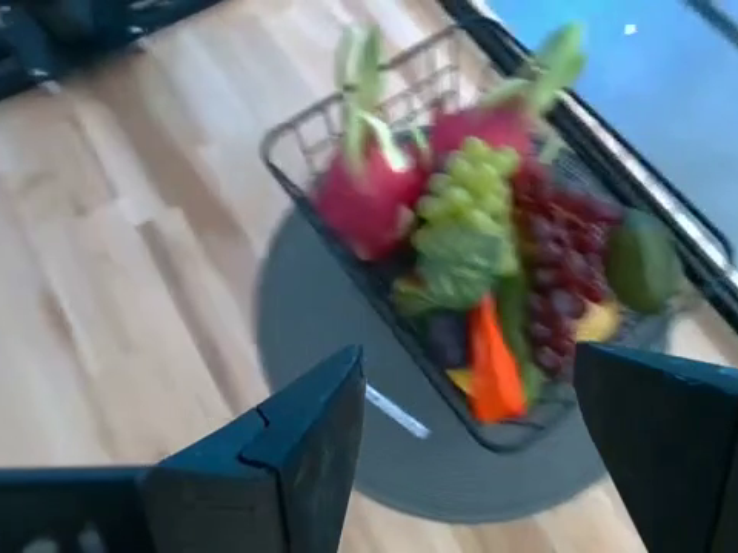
Please verify whether the lens is less than 10 inches from the surface at (x=677, y=340).
no

Where along the depth axis is the surface at (x=409, y=378), counting from the camera?
roughly 17.0 inches

what is distance between the surface at (x=409, y=378) and the surface at (x=145, y=56)
roughly 18.3 inches

From where this photo was taken, how far away is the surface at (x=698, y=248)?
roughly 16.9 inches

